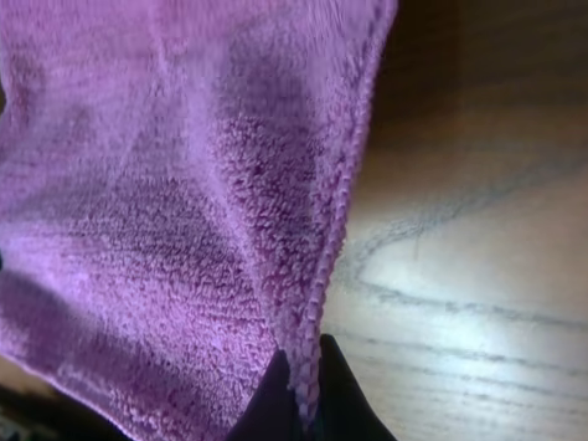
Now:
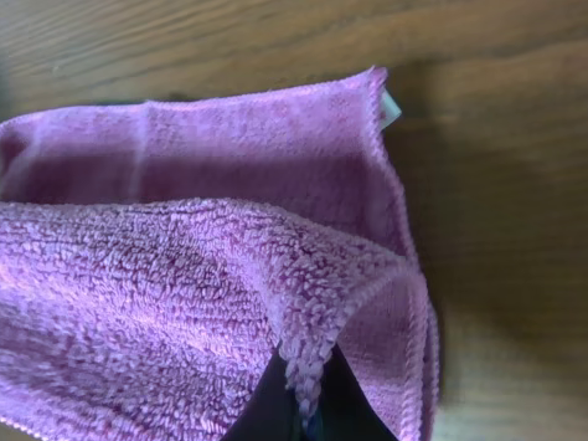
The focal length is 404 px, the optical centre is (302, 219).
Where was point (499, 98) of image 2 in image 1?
out of view
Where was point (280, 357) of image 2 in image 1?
on the gripper
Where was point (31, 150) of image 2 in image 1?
out of view
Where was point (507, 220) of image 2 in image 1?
out of view
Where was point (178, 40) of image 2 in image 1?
out of view
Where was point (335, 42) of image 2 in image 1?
out of view
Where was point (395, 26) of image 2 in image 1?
out of view
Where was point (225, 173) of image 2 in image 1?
out of view
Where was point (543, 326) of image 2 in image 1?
out of view
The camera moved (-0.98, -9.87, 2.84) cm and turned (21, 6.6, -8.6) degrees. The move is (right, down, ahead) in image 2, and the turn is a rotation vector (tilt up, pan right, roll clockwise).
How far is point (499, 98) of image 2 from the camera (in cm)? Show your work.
In image 1: out of view, so can't triangulate
Depth ≈ 14.2 cm
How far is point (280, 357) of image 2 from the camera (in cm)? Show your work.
In image 1: it moves with the camera, so can't triangulate
Depth ≈ 8.0 cm
